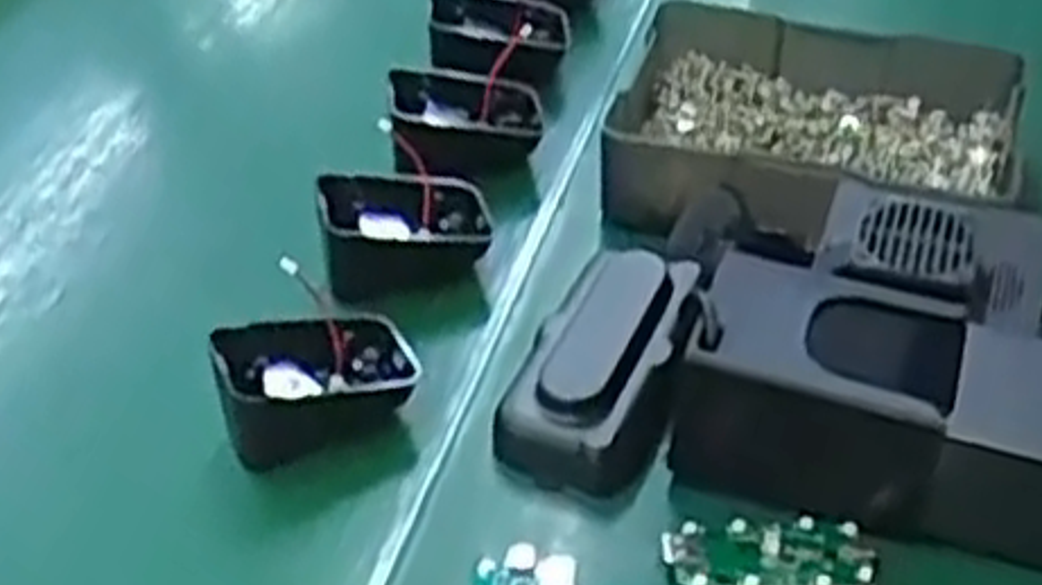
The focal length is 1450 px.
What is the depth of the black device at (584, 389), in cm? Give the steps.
Edges: (625, 249), (562, 489)
Physical size ≈ 8.8 cm
Apparent size = sqrt((625 - 562)^2 + (489 - 249)^2) = 248 px
Distance from the camera = focal length * physical size / apparent size = 1450 * 8.8 / 248 = 51.5 cm
